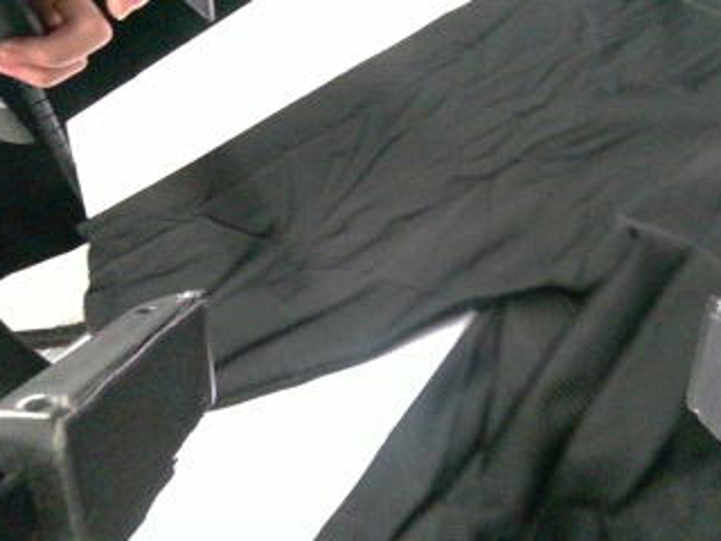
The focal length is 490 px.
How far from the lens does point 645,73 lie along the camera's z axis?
23.1 cm

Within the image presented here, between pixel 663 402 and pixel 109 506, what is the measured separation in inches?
6.28

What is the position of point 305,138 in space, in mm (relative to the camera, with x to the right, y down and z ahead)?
(-34, -82, 310)

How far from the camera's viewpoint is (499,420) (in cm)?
17.5

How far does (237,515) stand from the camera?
198 mm

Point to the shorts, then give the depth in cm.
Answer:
(465, 192), 23.7 cm

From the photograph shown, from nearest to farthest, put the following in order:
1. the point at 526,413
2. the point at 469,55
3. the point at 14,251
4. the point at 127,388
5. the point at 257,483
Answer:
the point at 127,388 < the point at 526,413 < the point at 257,483 < the point at 469,55 < the point at 14,251

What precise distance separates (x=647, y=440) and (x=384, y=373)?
0.327ft

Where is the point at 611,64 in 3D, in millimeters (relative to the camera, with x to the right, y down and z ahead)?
(130, -107, 243)

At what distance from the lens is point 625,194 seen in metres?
0.198

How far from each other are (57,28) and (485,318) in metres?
0.270

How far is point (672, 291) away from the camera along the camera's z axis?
0.555 ft

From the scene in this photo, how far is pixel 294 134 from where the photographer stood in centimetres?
31.7

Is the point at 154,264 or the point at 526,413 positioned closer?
the point at 526,413

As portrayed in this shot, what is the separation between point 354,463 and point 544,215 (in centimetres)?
13.1

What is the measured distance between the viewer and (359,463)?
0.188m

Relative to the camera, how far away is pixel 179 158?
1.147ft
